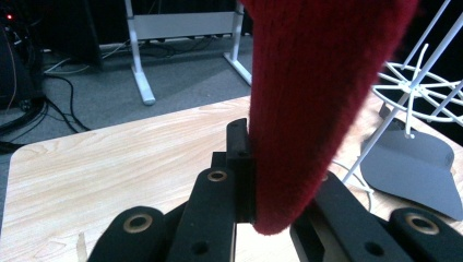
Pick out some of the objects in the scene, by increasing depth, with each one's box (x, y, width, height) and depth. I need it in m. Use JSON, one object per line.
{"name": "white cable", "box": [332, 159, 43, 54], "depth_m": 0.384}
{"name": "black cable", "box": [0, 141, 24, 14], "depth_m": 1.051}
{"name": "black cable", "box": [0, 98, 45, 38], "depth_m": 1.255}
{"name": "white metal stand", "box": [124, 0, 127, 105], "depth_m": 1.523}
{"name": "black cable", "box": [140, 44, 36, 15], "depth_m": 1.961}

